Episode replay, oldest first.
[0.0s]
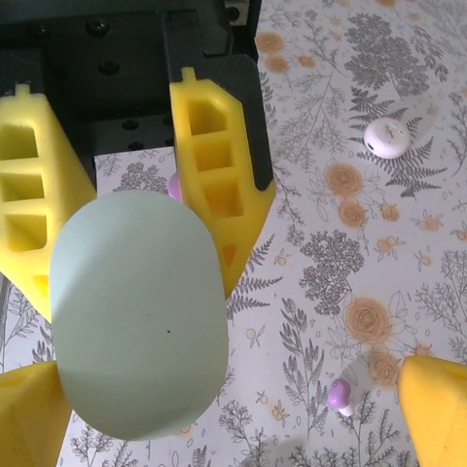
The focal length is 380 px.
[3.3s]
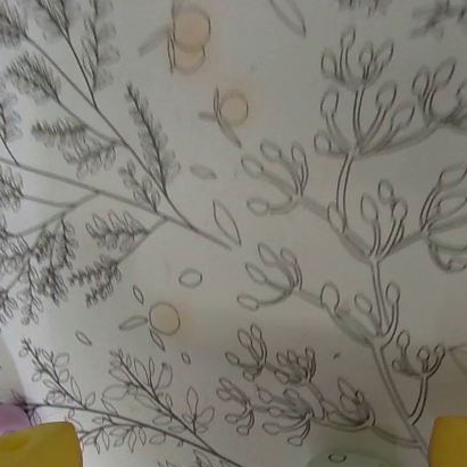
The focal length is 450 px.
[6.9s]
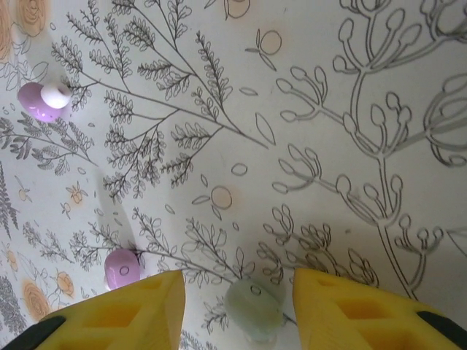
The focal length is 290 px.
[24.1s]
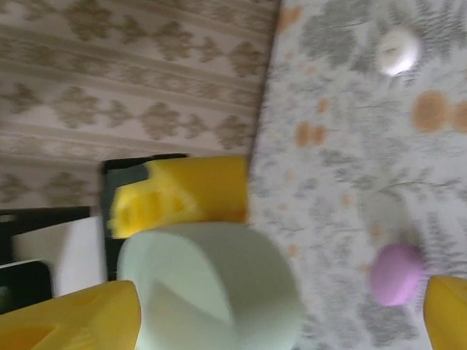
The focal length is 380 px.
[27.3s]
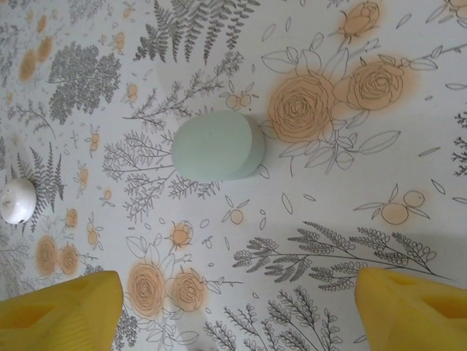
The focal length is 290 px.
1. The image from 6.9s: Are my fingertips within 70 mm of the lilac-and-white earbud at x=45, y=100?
No.
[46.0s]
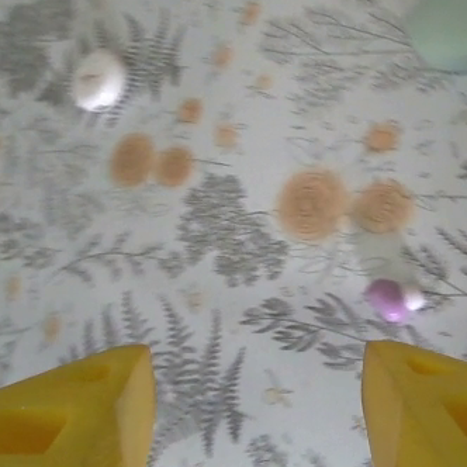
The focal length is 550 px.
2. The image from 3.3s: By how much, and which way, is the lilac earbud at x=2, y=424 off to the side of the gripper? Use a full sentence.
Relative to the jaws, the side-to-side position of the lilac earbud at x=2, y=424 is 74 mm to the left.
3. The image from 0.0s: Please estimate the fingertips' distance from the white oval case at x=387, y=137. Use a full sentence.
From the end effector fingertips to the white oval case at x=387, y=137 it is 374 mm.
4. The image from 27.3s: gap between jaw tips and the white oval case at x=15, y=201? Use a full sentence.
The distance from the fingertips to the white oval case at x=15, y=201 is 307 mm.
